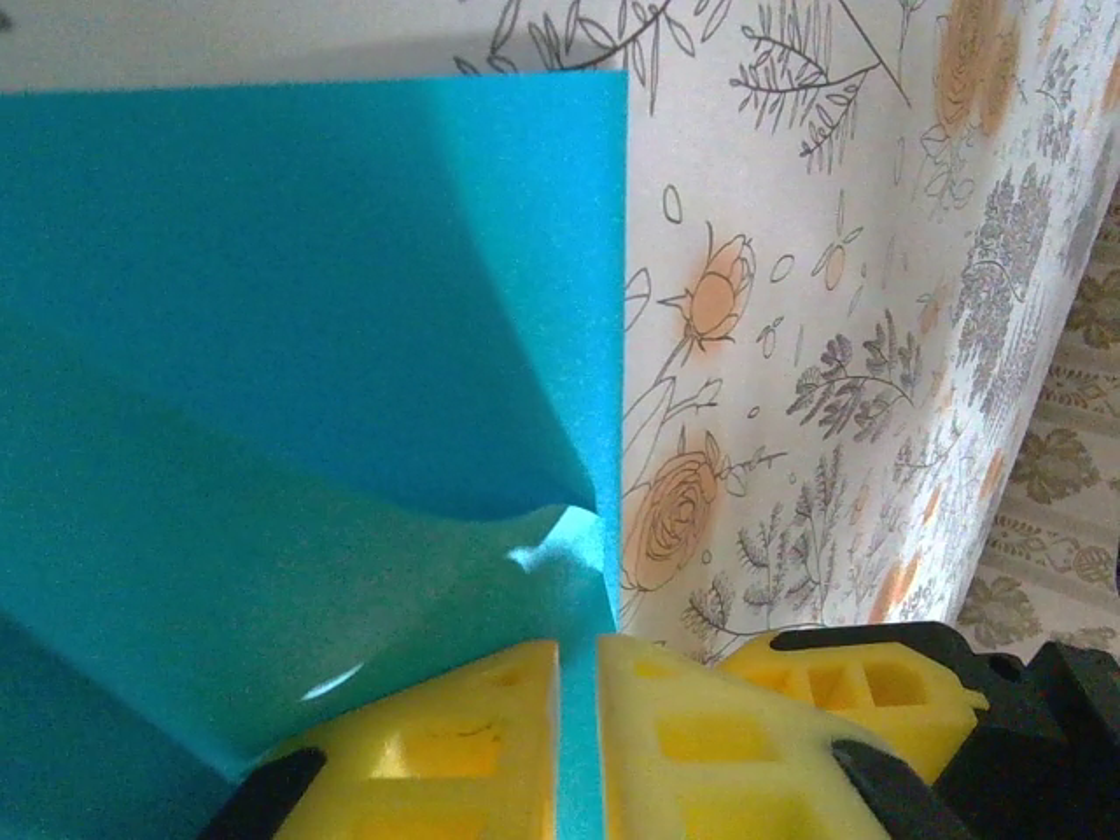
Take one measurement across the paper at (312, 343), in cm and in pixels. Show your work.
Actual size ≈ 5.7 cm
Endpoints: (312, 84), (312, 725)
Apparent size = 725 - 84 = 641 px
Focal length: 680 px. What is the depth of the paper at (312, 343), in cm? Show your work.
Depth = focal length * actual size / apparent size = 680 * 5.7 / 641 = 6.0 cm
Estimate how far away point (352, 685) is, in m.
0.069
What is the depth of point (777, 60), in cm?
10.1
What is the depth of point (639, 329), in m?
0.094
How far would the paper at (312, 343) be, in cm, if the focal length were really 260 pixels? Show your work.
Depth = focal length * actual size / apparent size = 260 * 5.7 / 641 = 2.3 cm
